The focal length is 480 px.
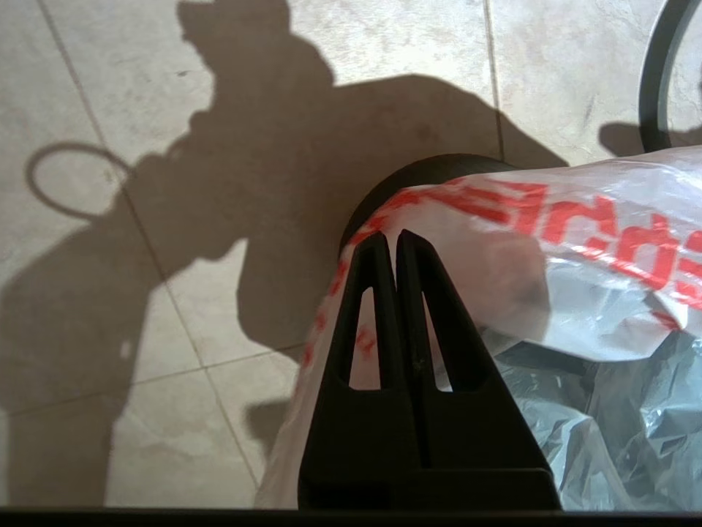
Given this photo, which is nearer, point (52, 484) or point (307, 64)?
point (307, 64)

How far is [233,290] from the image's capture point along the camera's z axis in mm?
432

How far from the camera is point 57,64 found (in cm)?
35.1

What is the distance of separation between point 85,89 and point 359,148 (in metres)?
0.22

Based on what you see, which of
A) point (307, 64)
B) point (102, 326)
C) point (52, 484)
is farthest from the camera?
point (52, 484)

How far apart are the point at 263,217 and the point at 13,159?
20.1 cm

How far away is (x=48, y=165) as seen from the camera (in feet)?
1.23

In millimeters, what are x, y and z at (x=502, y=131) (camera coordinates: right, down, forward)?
(126, -111, 399)

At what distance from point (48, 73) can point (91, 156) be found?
2.56 inches

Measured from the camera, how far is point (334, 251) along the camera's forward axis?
42.8 centimetres

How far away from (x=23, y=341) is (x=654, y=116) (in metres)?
0.60

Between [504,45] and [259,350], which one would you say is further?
[259,350]

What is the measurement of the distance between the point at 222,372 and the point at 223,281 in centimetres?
10.0

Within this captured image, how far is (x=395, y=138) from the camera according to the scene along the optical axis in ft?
1.29

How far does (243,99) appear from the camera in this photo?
37.2 centimetres

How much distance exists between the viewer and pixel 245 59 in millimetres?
361

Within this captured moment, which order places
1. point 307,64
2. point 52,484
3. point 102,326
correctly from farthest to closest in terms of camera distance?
point 52,484
point 102,326
point 307,64

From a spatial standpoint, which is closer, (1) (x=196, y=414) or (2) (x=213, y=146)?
(2) (x=213, y=146)

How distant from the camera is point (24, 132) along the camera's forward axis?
1.199ft

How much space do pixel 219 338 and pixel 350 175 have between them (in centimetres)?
19.9

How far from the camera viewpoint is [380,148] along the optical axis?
15.60 inches

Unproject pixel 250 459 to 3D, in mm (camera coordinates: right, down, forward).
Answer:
(-112, 214, 510)

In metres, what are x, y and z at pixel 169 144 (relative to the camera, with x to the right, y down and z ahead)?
(-0.149, -0.096, 0.380)
